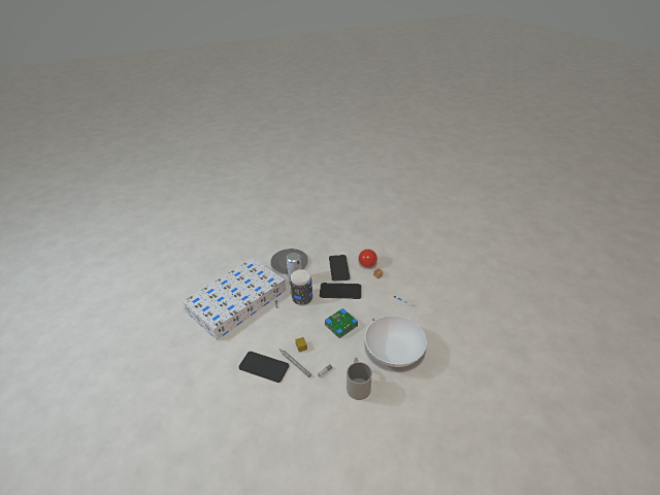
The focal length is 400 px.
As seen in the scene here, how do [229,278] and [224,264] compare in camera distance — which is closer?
[229,278]

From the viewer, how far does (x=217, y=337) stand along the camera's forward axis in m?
1.365

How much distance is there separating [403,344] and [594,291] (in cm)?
78.2

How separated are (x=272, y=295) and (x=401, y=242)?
62.1cm

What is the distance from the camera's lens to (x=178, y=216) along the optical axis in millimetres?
1969

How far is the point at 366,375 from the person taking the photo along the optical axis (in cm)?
121.5

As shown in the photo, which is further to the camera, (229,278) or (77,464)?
(229,278)

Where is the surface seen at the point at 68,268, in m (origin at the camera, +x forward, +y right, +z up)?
(1.680, -1.085, -0.088)

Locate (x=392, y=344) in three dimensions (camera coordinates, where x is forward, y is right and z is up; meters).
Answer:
(1.337, 0.206, -0.322)

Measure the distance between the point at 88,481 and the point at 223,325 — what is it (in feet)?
1.756

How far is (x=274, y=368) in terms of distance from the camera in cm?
127.0

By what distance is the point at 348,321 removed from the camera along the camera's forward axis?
4.549 ft

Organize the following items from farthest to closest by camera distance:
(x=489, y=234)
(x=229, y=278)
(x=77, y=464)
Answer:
(x=489, y=234)
(x=229, y=278)
(x=77, y=464)

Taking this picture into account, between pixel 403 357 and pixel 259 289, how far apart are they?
0.562 meters

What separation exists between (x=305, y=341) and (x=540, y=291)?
2.964 ft

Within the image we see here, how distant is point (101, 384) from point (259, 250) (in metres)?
0.760

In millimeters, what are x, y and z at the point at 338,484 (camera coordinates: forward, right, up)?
(1012, 22, -591)

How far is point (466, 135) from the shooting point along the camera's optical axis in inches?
103.60

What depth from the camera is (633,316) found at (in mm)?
1416

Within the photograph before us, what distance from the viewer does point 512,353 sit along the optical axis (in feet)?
4.285

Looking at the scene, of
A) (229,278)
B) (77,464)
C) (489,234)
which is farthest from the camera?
(489,234)

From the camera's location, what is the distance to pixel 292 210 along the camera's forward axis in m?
1.983
